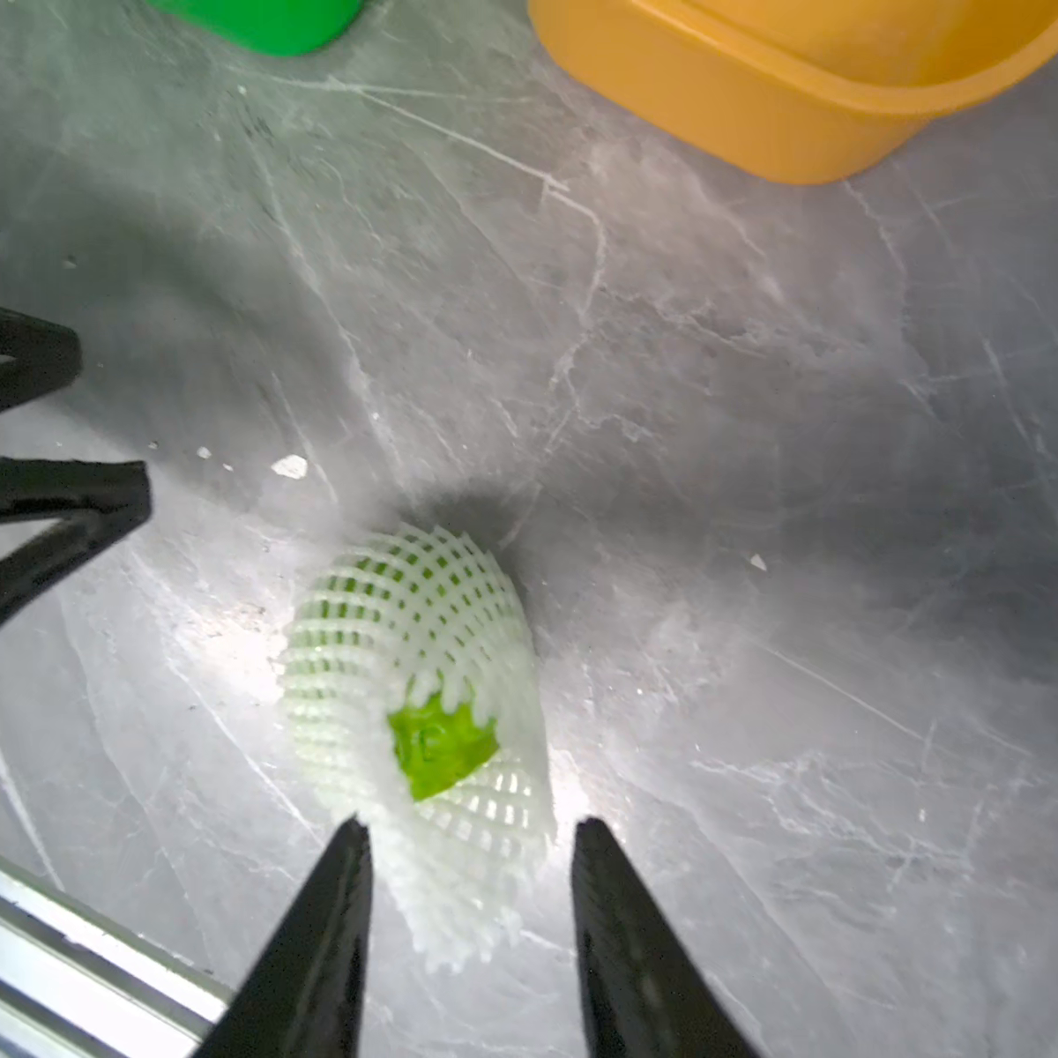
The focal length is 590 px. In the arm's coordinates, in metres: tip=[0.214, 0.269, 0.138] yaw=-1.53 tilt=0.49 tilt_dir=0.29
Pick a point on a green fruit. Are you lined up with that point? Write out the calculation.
Green fruit: at (443, 743)
Going straight down, the gripper lands at: (491, 704)
Offset right in the image ≈ -0.013 m
Offset up in the image ≈ -0.007 m
Image right, in the arm's axes = (cos(yaw), sin(yaw)) = (cos(-1.53), sin(-1.53)) = (0.041, -0.999)
Image up, in the arm's axes = (-sin(yaw), cos(yaw)) = (0.999, 0.041)
Move = offset right × image right + offset up × image up = -0.013 × (0.041, -0.999) + (-0.007) × (0.999, 0.041) = (-0.008, 0.013) m
Goal = tip + move = (0.214, 0.269) + (-0.008, 0.013) = (0.206, 0.282) m
Distance to move = √((-0.008)² + 0.013²) = 0.015 m
Lined up (within 0.02 m)? 0.015 < 0.02, so yes
